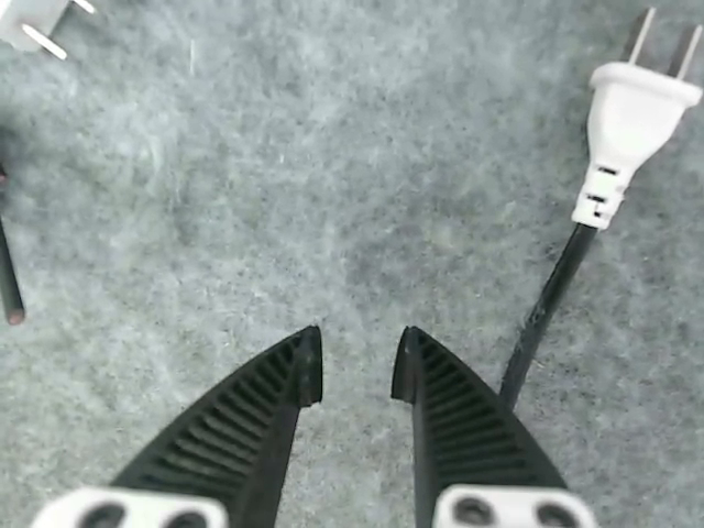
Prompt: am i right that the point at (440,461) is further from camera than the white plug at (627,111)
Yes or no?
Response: No.

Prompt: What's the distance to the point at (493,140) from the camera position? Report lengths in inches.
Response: Approximately 5.4 in.

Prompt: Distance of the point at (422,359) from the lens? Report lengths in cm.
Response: Approximately 11.4 cm.

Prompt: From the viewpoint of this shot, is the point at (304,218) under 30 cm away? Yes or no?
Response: Yes.

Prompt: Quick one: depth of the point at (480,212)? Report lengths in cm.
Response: Approximately 14.2 cm.

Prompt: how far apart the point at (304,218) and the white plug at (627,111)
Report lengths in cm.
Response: Approximately 8.8 cm.

